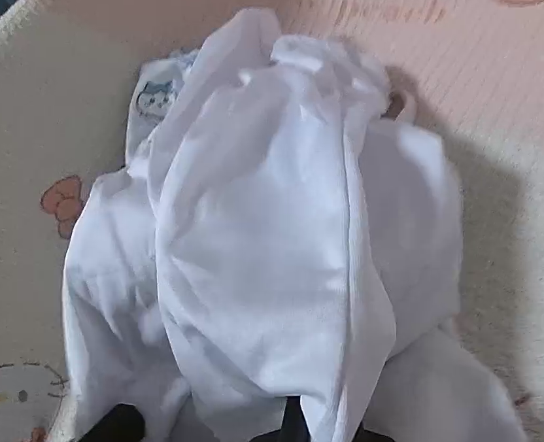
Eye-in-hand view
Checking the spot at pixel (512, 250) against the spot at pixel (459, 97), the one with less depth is the spot at pixel (512, 250).
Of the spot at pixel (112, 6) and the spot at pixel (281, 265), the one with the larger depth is the spot at pixel (112, 6).
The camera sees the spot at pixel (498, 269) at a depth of 14.0cm.
